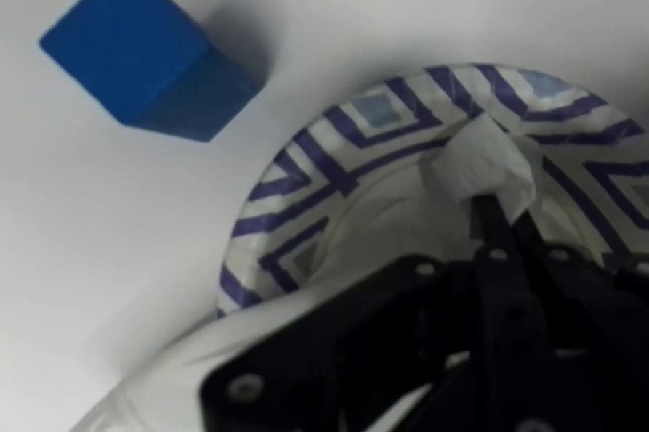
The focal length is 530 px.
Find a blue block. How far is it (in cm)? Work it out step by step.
Position in the image: (139, 50)
Edge pixels: (106, 110), (192, 18)
Apparent span = √((192 - 106)² + (110 - 18)²) = 126 px
True span ≈ 3.0 cm
Depth = focal length × true span / apparent span = 530 × 3.0 / 126 = 12.6 cm
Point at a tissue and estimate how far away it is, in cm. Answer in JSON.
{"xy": [484, 164], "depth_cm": 17.0}
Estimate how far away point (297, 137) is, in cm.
17.4
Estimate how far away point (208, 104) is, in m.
0.161
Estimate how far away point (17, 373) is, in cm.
19.1
